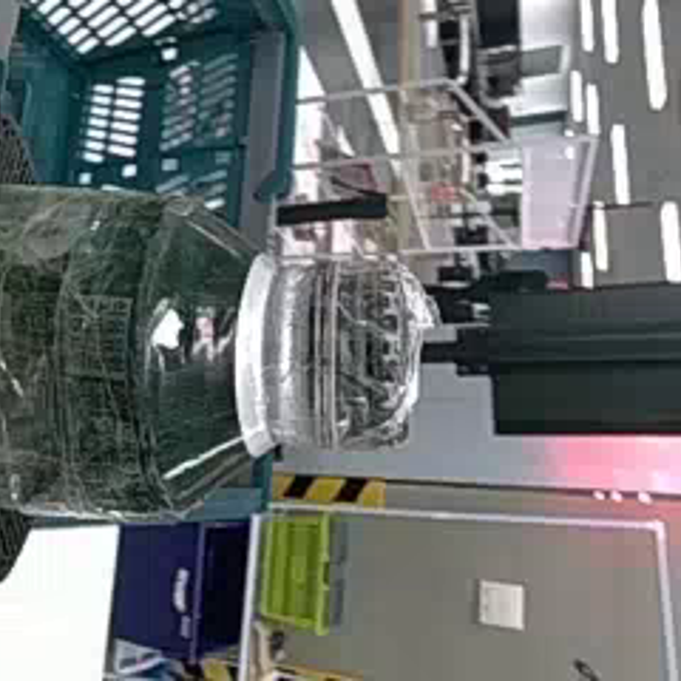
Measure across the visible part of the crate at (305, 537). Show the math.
True size: about 33.1 cm
Edges: (299, 629), (308, 513)
Apparent size = sqrt((308 - 299)^2 + (629 - 513)^2) = 116 px
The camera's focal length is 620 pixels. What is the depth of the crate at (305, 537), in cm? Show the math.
Distance = focal length * true size / apparent size = 620 * 33.1 / 116 = 176.9 cm
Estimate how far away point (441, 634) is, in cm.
191.5
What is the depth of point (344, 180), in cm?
210.7
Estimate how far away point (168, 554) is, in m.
1.740
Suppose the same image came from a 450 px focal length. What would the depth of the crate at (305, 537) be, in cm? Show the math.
Distance = focal length * true size / apparent size = 450 * 33.1 / 116 = 128.4 cm
